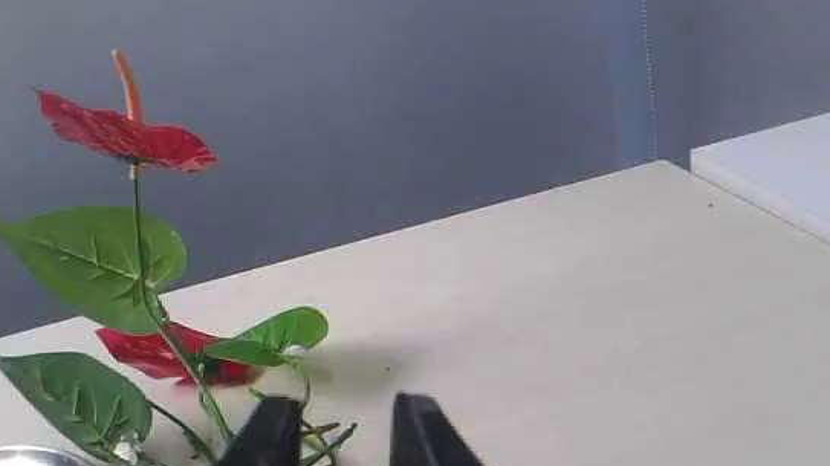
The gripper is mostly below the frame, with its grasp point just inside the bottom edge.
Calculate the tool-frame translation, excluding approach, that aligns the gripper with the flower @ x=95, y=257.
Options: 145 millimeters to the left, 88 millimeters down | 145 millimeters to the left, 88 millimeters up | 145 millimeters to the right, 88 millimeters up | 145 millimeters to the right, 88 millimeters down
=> 145 millimeters to the left, 88 millimeters down
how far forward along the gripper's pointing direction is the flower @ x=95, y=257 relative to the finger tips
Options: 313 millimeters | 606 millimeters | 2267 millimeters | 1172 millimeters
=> 313 millimeters
